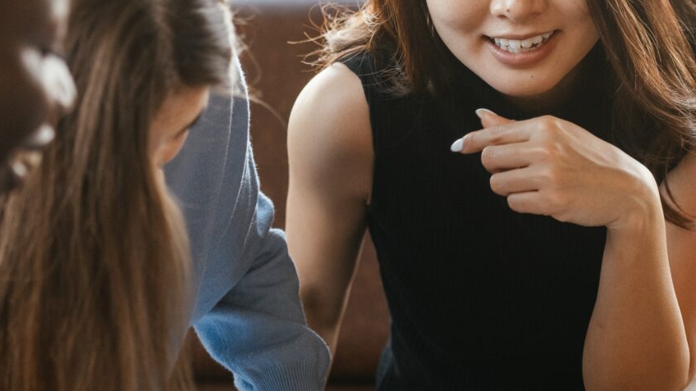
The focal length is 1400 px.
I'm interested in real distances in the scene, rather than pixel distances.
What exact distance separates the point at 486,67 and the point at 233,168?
0.35m

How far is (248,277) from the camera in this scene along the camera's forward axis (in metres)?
1.50

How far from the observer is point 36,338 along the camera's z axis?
3.22ft

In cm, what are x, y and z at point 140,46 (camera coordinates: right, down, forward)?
(-14, -10, 97)

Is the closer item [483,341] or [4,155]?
[4,155]

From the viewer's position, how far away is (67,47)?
3.13 ft

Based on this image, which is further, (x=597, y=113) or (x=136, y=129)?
(x=597, y=113)

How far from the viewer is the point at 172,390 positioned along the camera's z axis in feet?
3.60

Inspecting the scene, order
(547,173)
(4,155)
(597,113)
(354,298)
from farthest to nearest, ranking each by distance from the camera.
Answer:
(354,298), (597,113), (547,173), (4,155)

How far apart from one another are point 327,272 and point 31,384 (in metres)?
0.81

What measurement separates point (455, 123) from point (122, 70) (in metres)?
0.83

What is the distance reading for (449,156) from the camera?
68.3 inches

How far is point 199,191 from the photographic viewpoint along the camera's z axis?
1407mm

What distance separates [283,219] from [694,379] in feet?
2.36

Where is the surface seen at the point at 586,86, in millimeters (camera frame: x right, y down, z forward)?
(293, -134, 1734)

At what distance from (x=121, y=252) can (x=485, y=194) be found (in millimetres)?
836

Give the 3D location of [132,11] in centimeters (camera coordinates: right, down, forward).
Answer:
(-15, -13, 97)

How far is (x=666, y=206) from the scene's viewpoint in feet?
5.53

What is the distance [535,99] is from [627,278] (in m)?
0.31

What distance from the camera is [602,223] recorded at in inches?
58.5

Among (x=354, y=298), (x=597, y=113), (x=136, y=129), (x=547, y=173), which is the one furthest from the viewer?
(x=354, y=298)

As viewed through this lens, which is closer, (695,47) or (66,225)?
(66,225)

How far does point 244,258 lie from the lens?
1.49 meters
